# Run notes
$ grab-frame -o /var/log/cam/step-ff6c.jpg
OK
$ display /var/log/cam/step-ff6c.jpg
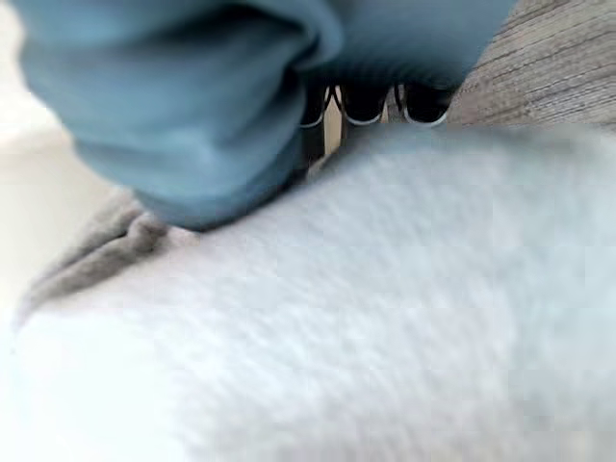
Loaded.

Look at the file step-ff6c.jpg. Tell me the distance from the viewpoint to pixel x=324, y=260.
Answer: Roughly 6.8 centimeters.
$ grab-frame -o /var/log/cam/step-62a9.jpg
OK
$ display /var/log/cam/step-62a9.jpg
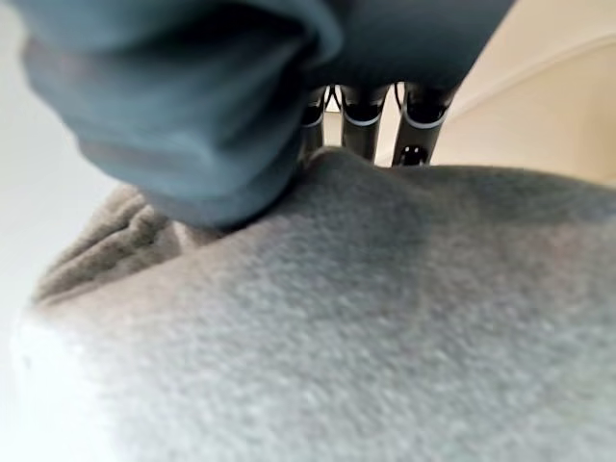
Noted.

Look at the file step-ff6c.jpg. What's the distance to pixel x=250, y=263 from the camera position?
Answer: 6.9 centimeters.
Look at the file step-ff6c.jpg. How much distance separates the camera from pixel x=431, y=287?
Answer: Around 6.4 centimeters.
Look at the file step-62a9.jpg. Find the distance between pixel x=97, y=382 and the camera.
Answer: Looks like 6.2 centimeters.
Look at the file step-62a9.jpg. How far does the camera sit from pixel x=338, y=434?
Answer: It's about 5.6 centimeters away.
